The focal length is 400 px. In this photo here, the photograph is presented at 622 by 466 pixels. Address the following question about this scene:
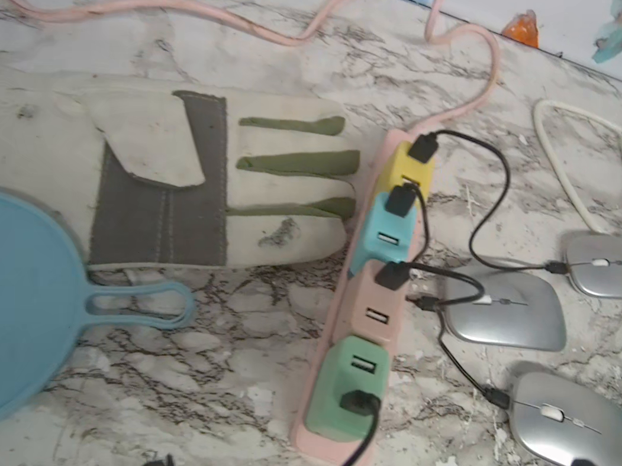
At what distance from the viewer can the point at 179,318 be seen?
24.1 cm

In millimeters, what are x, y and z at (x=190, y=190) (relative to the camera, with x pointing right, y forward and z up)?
(-78, 279, 26)

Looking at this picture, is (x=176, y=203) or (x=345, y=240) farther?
(x=345, y=240)

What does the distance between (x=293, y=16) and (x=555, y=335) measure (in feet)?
1.135

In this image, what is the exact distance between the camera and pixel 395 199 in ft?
0.718

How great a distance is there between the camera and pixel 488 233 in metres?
0.331

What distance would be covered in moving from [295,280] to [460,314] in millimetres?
119

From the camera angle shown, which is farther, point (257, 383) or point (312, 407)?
point (257, 383)

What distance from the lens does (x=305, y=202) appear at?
28.8 cm

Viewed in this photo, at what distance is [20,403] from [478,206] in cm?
33.3

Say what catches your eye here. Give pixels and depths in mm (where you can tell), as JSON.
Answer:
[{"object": "green adapter", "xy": [350, 380], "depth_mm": 180}, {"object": "canvas work glove", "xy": [218, 177], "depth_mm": 287}, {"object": "black cable", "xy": [508, 177]}]

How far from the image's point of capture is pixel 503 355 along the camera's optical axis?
285 mm

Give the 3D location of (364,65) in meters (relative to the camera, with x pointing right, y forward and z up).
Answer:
(0.054, 0.381, 0.148)

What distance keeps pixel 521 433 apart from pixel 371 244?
0.546ft

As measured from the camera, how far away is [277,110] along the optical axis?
1.066 ft

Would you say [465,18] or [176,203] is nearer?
[176,203]

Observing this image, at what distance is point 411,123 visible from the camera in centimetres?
36.2

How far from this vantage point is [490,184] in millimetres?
355
